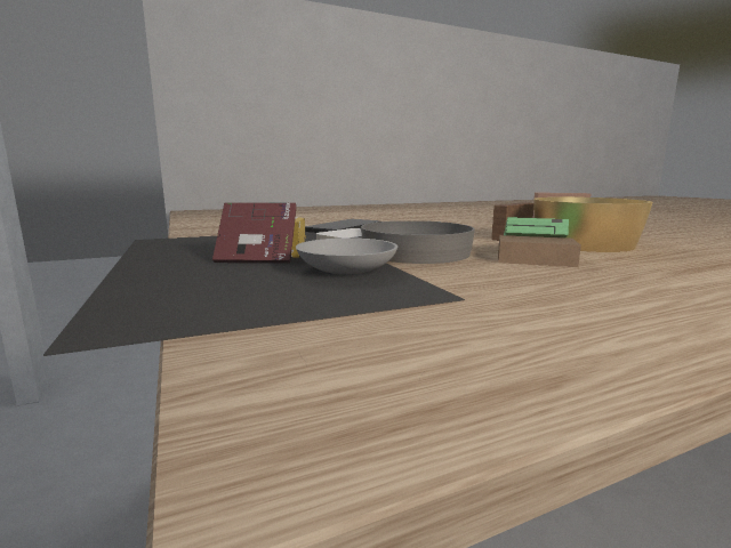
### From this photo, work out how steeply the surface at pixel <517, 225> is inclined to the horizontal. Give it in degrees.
65°

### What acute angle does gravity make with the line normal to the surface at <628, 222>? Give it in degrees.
80°

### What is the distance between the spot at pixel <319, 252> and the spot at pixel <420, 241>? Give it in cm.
11.0 cm

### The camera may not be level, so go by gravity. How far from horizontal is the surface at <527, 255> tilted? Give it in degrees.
90°

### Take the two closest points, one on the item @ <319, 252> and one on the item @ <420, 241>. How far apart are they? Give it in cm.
0.5 cm

